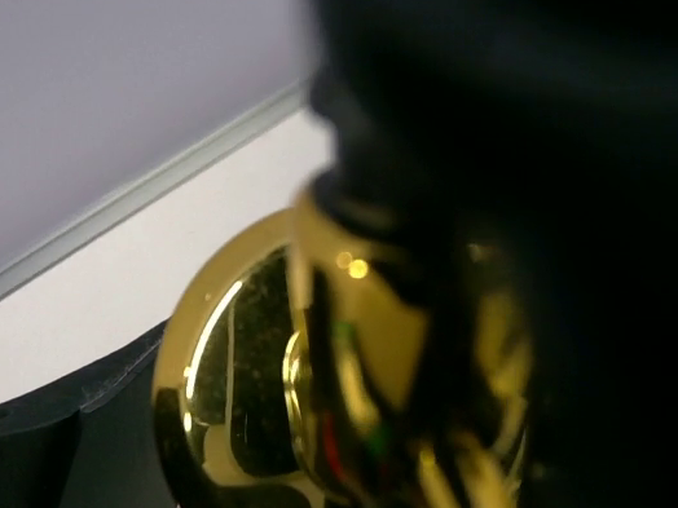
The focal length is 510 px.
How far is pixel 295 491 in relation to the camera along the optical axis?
6.0cm

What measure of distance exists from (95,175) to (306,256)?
563 mm

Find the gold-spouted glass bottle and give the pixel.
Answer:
[240,381]

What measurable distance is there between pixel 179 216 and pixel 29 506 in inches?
20.14

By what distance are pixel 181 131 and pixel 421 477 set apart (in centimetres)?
56.4

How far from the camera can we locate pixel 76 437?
7.2 centimetres

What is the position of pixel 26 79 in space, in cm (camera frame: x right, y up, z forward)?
(-27.1, 15.2, 42.9)

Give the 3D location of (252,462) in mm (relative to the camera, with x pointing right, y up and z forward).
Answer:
(-11, -26, 62)

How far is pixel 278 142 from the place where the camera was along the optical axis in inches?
21.91

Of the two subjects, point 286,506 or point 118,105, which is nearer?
point 286,506

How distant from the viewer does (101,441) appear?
0.263ft

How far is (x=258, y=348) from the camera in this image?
0.065 meters

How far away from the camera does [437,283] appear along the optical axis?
5.4 cm

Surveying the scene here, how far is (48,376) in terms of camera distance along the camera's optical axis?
1.675 ft

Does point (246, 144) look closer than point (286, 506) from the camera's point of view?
No

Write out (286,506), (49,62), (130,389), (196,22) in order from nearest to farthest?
1. (286,506)
2. (130,389)
3. (49,62)
4. (196,22)

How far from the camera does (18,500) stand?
0.194 feet

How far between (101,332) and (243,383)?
0.513m
